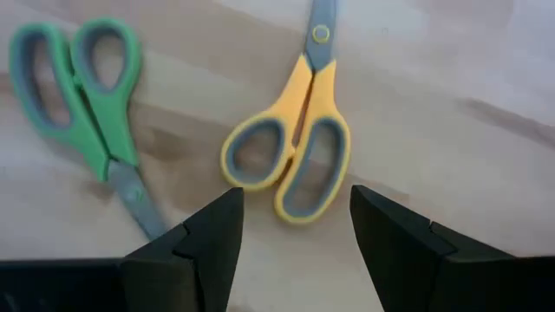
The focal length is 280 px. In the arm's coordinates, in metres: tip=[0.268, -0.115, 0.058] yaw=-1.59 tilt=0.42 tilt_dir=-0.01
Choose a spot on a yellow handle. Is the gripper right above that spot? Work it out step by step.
Yellow handle: at (323, 113)
Spot straight below the gripper: (293, 190)
Error right in the image ≈ 0.018 m
Error up in the image ≈ 0.047 m
Image right, in the arm's axes = (cos(yaw), sin(yaw)) = (cos(-1.59), sin(-1.59)) = (-0.019, -1.000)
Image up, in the arm's axes = (-sin(yaw), cos(yaw)) = (1.000, -0.019)
Move = error right × image right + error up × image up = 0.018 × (-0.019, -1.000) + 0.047 × (1.000, -0.019) = (0.047, -0.019) m
Target = tip + move = (0.268, -0.115) + (0.047, -0.019) = (0.315, -0.134) m
Distance to move = √(0.047² + (-0.019)²) = 0.051 m
Lined up (within 0.02 m)? 0.051 ≥ 0.02, so no
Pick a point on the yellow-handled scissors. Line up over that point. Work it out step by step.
Yellow-handled scissors: at (315, 68)
Spot straight below the gripper: (293, 190)
Error right in the image ≈ 0.014 m
Error up in the image ≈ 0.077 m
Image right, in the arm's axes = (cos(yaw), sin(yaw)) = (cos(-1.59), sin(-1.59)) = (-0.019, -1.000)
Image up, in the arm's axes = (-sin(yaw), cos(yaw)) = (1.000, -0.019)
Move = error right × image right + error up × image up = 0.014 × (-0.019, -1.000) + 0.077 × (1.000, -0.019) = (0.077, -0.015) m
Target = tip + move = (0.268, -0.115) + (0.077, -0.015) = (0.345, -0.130) m
Distance to move = √(0.077² + (-0.015)²) = 0.078 m
Lined up before moving (within 0.02 m)? 0.078 ≥ 0.02, so no
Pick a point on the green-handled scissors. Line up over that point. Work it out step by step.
Green-handled scissors: at (97, 133)
Spot straight below the gripper: (293, 190)
Error right in the image ≈ -0.117 m
Error up in the image ≈ 0.034 m
Image right, in the arm's axes = (cos(yaw), sin(yaw)) = (cos(-1.59), sin(-1.59)) = (-0.019, -1.000)
Image up, in the arm's axes = (-sin(yaw), cos(yaw)) = (1.000, -0.019)
Move = error right × image right + error up × image up = -0.117 × (-0.019, -1.000) + 0.034 × (1.000, -0.019) = (0.036, 0.116) m
Target = tip + move = (0.268, -0.115) + (0.036, 0.116) = (0.304, 0.001) m
Distance to move = √(0.036² + 0.116²) = 0.121 m
Lined up before moving (within 0.02 m)? 0.121 ≥ 0.02, so no
